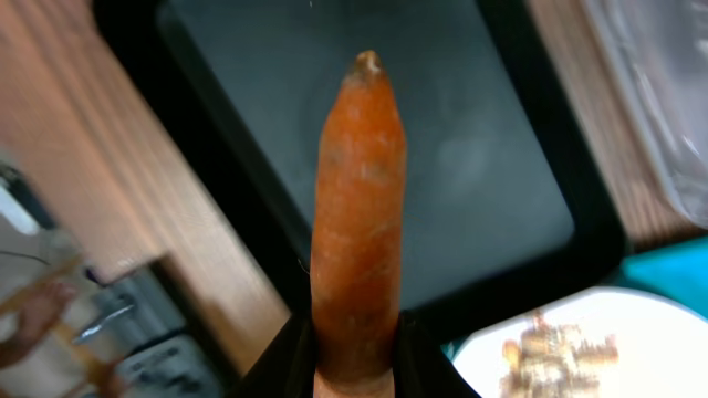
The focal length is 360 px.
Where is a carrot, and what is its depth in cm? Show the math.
Pixel: (355, 261)
Edge pixels: (315, 222), (401, 226)
Size in pixels = √((401 - 315)² + (226 - 222)²) = 86 px
Actual size ≈ 2.0 cm
Depth = focal length · actual size / size in pixels = 360 · 2.0 / 86 = 8.4 cm
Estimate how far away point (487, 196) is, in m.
0.221
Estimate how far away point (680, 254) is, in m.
0.215
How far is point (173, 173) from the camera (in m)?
0.246
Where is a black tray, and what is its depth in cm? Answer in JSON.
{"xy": [195, 112], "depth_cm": 22.5}
